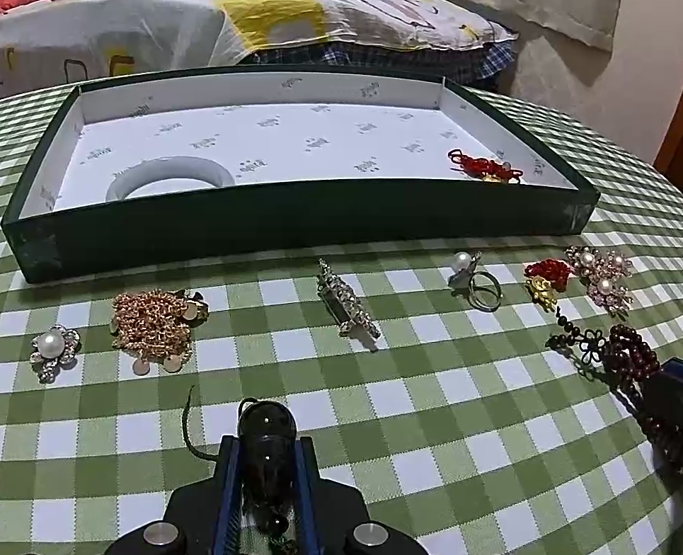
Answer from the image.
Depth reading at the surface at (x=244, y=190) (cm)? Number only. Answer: 16.9
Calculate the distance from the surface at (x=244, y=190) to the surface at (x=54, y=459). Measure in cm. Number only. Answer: 12.2
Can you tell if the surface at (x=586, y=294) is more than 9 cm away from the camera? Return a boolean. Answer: true
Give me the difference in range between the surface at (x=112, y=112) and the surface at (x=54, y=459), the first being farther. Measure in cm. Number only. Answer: 19.6
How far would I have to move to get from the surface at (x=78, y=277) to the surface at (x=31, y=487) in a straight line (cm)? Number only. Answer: 9.9
